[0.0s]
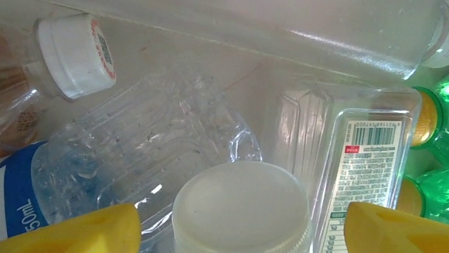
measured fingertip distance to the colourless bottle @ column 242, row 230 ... 12 millimetres
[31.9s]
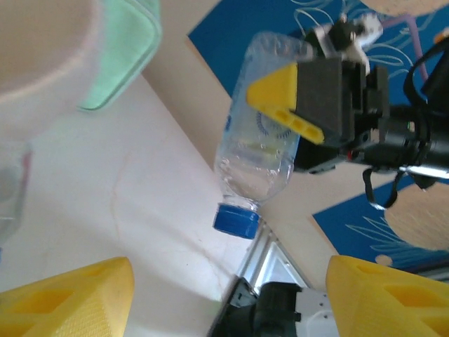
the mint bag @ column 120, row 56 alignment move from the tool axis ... 160 millimetres to the left, then 44 millimetres up
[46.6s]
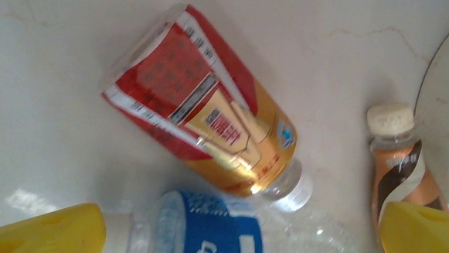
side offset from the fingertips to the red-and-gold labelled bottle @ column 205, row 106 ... 15 millimetres to the left
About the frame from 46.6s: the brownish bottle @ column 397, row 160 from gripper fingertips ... 178 millimetres
